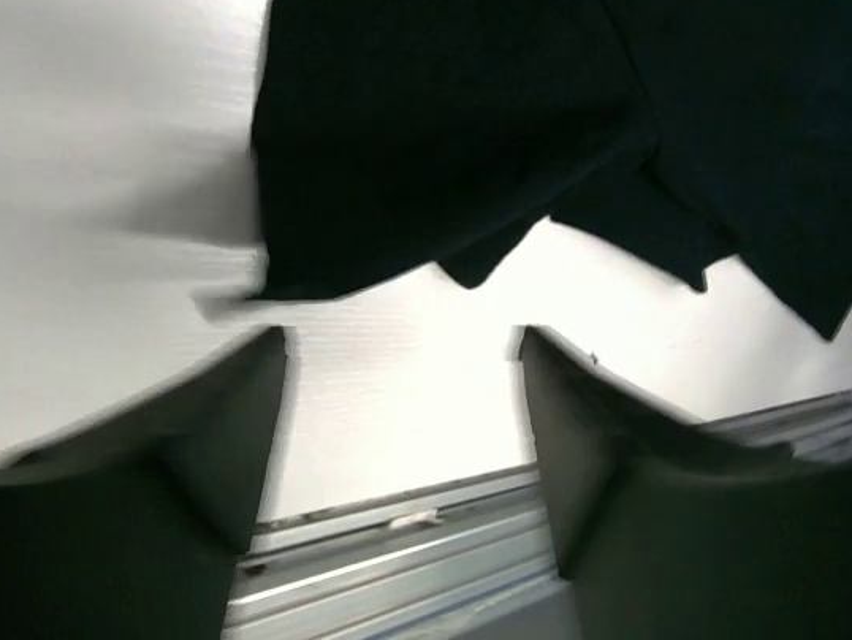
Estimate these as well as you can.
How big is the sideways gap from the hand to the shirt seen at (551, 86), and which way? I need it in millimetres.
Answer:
right: 58
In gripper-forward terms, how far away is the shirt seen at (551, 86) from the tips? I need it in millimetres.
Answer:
138
